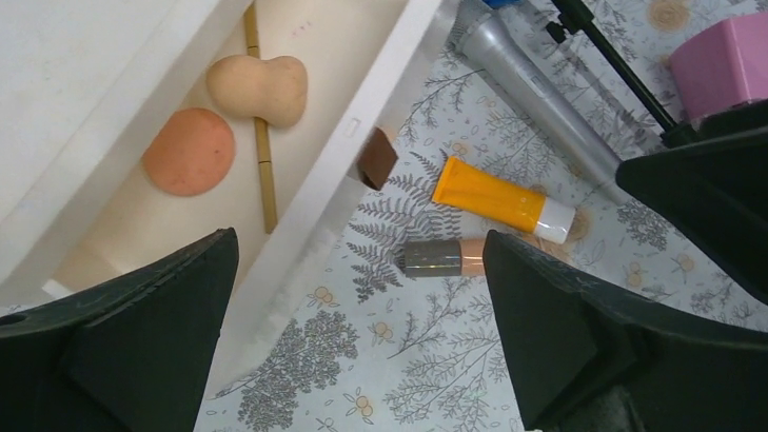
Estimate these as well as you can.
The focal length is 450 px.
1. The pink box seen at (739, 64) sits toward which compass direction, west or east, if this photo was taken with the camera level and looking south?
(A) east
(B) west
B
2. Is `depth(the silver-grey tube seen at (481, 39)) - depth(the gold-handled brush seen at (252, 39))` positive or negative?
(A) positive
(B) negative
A
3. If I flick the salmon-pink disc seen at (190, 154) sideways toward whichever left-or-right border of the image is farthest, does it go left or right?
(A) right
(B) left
A
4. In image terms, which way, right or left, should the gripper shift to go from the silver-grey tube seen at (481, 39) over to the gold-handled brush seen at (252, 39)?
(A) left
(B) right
A
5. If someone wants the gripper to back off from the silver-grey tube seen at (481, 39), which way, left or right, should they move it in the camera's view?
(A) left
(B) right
A
